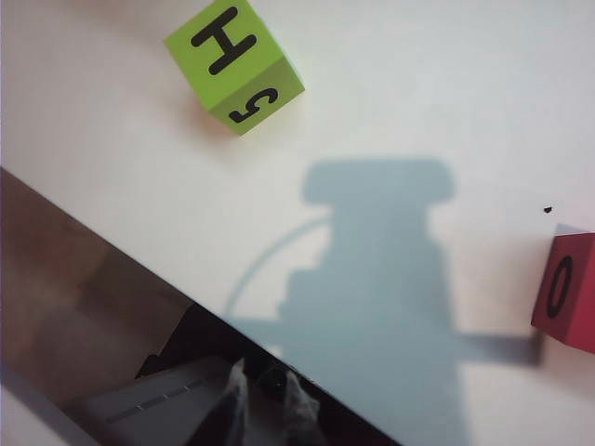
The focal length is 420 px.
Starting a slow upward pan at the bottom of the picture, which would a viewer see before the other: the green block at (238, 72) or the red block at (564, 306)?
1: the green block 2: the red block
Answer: 2: the red block
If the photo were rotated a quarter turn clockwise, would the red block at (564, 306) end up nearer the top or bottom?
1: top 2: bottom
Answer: 2: bottom
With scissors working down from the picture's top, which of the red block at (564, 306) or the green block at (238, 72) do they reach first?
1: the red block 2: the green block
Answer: 2: the green block
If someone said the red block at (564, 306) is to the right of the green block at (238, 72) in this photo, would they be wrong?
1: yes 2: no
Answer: 2: no
